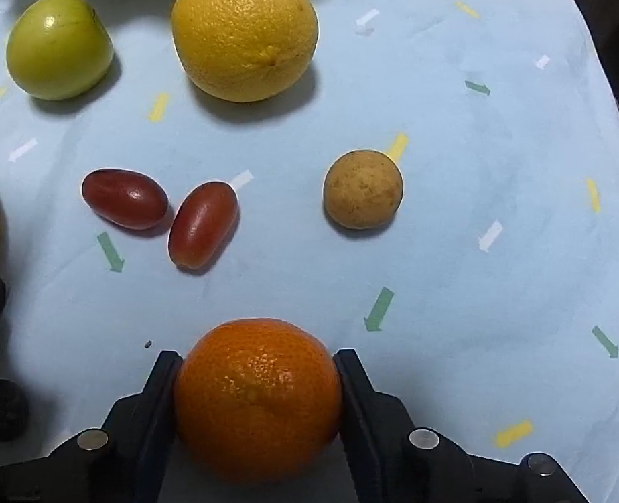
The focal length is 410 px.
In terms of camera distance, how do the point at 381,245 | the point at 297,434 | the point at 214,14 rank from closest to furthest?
the point at 297,434, the point at 214,14, the point at 381,245

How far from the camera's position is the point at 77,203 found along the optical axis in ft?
0.45

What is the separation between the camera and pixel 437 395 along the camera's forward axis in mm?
125

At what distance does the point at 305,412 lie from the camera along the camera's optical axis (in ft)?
0.30

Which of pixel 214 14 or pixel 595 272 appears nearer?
pixel 214 14

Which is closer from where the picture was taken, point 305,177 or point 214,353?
point 214,353

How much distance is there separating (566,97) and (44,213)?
0.807 ft

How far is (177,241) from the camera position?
127mm

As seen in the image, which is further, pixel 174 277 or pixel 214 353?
pixel 174 277

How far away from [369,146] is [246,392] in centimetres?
10.4

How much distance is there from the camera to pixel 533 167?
6.20 inches

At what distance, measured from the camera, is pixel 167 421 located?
0.09m

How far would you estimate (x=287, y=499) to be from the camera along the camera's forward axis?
0.361 feet

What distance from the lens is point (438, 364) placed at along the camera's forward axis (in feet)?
0.42

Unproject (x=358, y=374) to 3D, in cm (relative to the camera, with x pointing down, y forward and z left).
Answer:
(3.2, 10.4, -1.3)

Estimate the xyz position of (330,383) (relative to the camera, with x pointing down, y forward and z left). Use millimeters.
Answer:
(33, 100, -6)

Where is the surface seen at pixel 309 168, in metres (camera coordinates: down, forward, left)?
(-0.030, 0.150, 0.000)

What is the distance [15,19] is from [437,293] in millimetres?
268

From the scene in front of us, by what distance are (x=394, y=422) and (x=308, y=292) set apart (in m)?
0.06

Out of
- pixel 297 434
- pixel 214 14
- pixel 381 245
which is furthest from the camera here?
pixel 381 245

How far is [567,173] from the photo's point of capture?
0.16m

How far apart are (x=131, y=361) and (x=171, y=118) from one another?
0.10 metres

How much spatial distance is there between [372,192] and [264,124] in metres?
0.06
